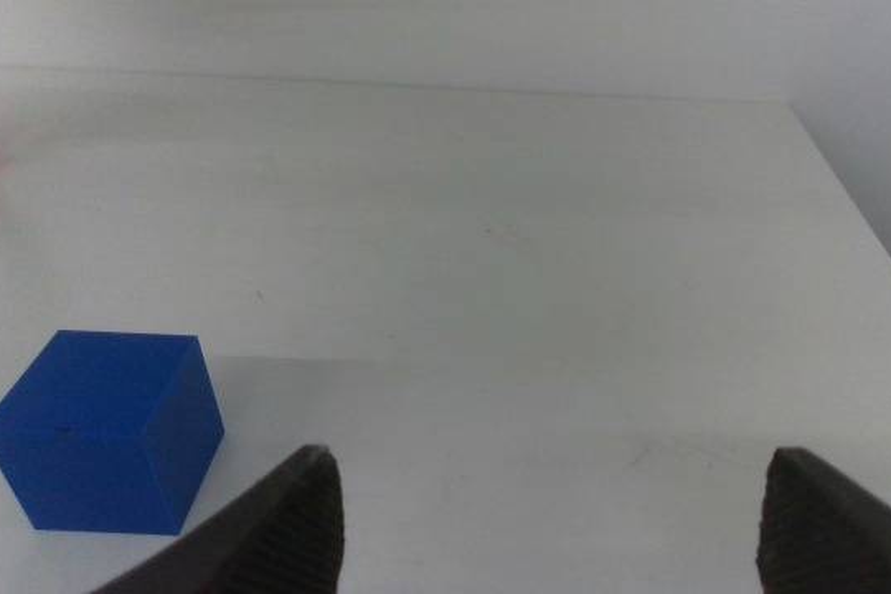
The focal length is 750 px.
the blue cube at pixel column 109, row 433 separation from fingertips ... 0.18 metres.
